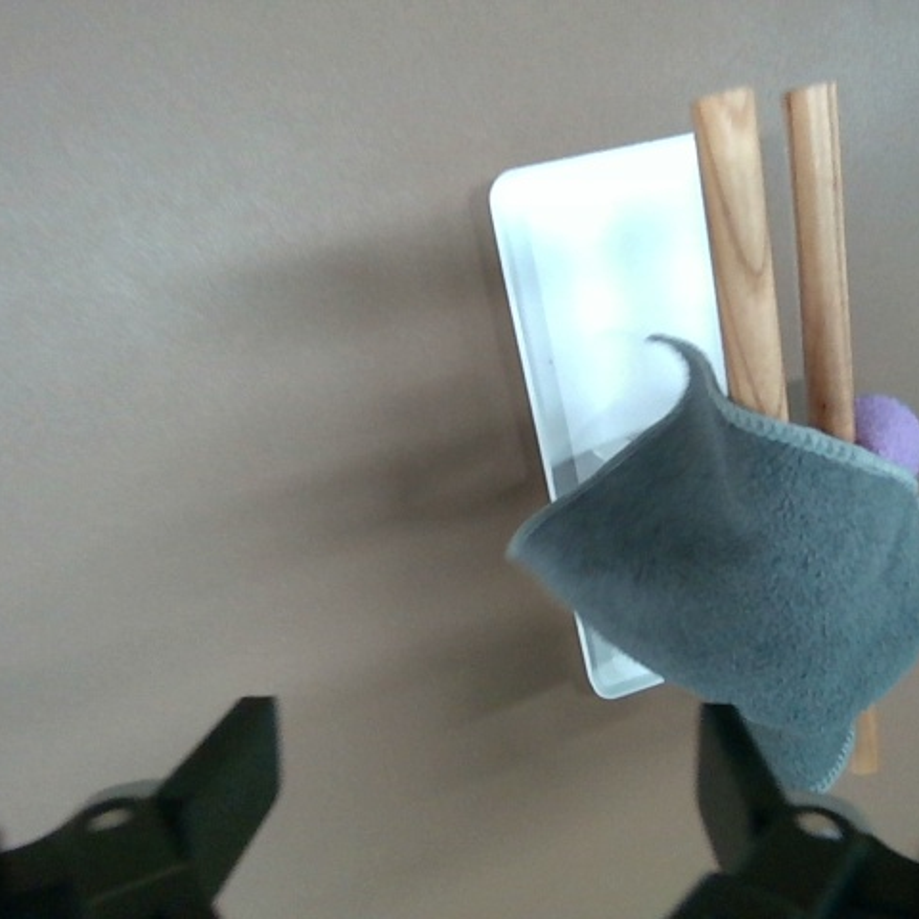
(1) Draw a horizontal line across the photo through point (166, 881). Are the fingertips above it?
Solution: yes
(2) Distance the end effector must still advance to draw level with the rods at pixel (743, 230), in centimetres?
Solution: 3.3 cm
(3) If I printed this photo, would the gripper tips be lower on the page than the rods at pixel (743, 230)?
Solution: yes
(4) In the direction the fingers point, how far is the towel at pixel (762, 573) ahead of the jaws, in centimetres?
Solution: 4.8 cm
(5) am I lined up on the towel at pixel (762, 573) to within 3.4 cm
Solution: no
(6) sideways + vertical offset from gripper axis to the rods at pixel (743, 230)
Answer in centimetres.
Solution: right by 6.2 cm, then up by 12.0 cm
